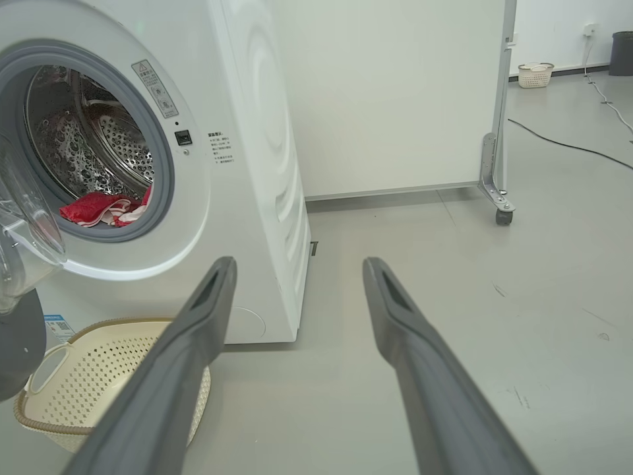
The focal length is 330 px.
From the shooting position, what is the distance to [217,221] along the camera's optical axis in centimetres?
49.6

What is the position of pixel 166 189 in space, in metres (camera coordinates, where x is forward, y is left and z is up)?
(0.486, 0.233, 0.076)

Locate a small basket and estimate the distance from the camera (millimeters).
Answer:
(534, 73), 2231 millimeters

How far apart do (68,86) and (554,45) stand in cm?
308.8

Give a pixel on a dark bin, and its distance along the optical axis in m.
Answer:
[630,43], 2.225 m

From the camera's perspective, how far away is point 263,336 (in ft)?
2.100

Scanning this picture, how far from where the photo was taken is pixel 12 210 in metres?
0.335

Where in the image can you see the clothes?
(96, 208)

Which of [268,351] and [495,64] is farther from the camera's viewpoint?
[495,64]

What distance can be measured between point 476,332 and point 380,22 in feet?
2.485

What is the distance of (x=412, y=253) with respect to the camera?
90.7 cm

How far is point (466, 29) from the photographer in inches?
32.45

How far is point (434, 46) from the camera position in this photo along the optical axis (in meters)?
0.848

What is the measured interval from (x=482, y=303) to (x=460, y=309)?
51 millimetres

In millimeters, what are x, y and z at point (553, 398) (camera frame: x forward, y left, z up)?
(532, -371, -253)

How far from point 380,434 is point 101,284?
558 mm

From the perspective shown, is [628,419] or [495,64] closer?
[628,419]

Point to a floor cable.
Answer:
(589,151)

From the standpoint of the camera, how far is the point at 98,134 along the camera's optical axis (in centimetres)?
63.1

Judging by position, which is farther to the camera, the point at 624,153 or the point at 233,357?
the point at 624,153

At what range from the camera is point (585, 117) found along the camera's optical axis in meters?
1.683
